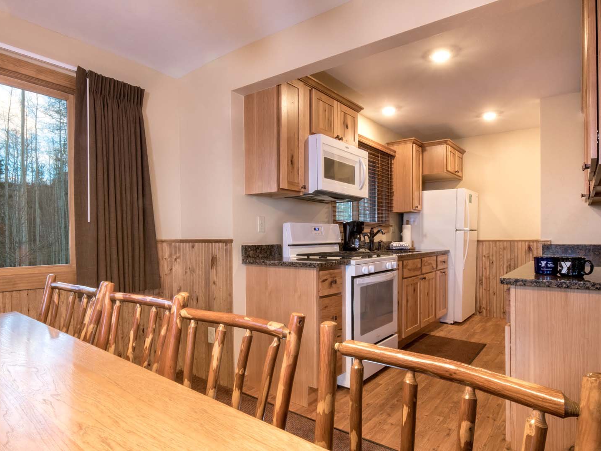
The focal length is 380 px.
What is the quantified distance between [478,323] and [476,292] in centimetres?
57

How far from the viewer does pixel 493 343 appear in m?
3.75

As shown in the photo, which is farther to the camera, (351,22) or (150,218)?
(150,218)

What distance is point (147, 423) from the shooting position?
647mm

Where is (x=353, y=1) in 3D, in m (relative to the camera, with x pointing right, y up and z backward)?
(0.29, 1.22, -2.06)

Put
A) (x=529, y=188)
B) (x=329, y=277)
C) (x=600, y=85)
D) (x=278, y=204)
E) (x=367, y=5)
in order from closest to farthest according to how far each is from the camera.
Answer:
(x=600, y=85) < (x=367, y=5) < (x=329, y=277) < (x=278, y=204) < (x=529, y=188)

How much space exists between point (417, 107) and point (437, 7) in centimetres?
222

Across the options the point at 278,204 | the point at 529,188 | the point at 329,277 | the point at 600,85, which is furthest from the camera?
the point at 529,188

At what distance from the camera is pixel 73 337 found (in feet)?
3.83

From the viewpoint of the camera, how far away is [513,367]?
5.76 ft

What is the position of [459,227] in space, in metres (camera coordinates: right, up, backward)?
(1.87, -0.02, -4.52)

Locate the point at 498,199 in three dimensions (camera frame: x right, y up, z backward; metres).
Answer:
(2.59, 0.34, -5.04)

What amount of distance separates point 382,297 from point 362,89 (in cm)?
186

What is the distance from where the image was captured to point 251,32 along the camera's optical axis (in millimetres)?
2388

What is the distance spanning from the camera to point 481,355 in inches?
133

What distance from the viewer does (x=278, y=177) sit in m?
2.56

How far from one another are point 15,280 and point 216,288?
1173 millimetres

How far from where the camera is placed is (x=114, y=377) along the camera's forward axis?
2.79 feet

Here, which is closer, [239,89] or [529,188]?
[239,89]

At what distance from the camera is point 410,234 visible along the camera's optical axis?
4.87m

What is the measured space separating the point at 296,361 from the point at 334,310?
1709 mm

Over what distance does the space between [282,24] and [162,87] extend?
3.79ft
